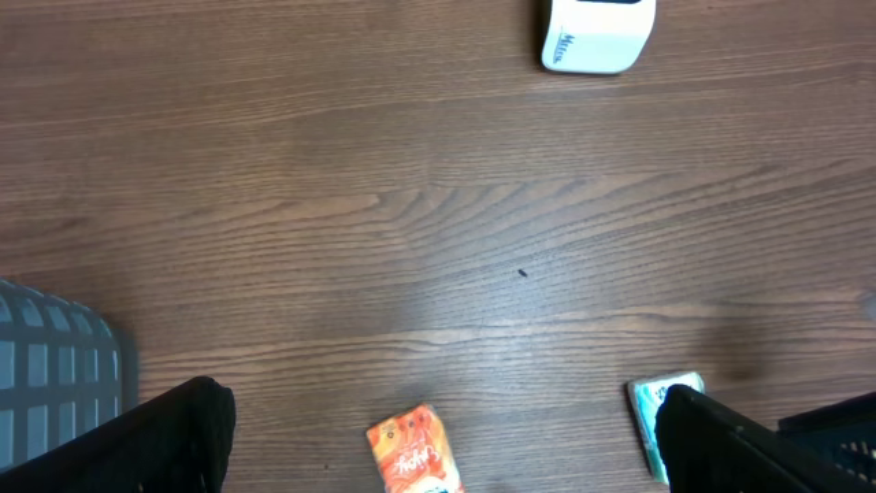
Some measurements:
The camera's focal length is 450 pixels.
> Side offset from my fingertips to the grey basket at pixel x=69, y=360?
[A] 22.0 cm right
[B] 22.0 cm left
[B] 22.0 cm left
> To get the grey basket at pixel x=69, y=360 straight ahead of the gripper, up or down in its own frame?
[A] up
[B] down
[B] down
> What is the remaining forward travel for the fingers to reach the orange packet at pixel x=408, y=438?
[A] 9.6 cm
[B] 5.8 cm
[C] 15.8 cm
[C] 15.8 cm
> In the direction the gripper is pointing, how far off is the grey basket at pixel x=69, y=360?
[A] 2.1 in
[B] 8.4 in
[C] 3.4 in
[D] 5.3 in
[D] 5.3 in
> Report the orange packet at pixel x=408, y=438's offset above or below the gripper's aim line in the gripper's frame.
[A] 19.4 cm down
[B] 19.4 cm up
[A] 19.4 cm down
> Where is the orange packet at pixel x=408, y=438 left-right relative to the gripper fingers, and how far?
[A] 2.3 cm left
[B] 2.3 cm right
[A] 2.3 cm left
